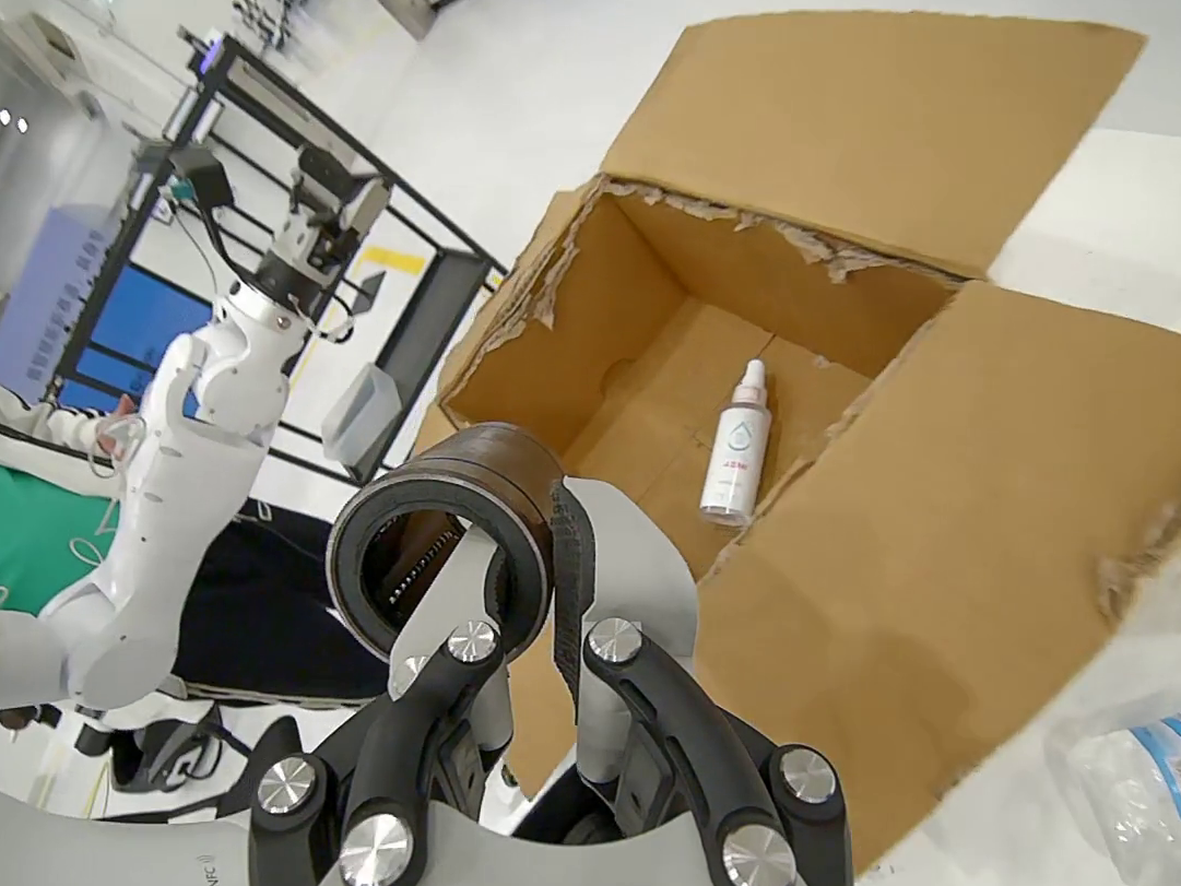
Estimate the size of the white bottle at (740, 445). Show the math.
Real size ≈ 14.1 cm
Edge pixels: (722, 524), (760, 360)
Apparent size = sqrt((760 - 722)^2 + (524 - 360)^2) = 168 px
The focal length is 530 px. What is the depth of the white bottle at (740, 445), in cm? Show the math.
Distance from the camera = focal length * real size / apparent size = 530 * 14.1 / 168 = 44.5 cm
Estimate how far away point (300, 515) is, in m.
0.867
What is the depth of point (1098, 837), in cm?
23.9
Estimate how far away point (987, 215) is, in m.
0.211
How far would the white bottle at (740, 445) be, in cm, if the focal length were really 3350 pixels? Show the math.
Distance from the camera = focal length * real size / apparent size = 3350 * 14.1 / 168 = 281.2 cm
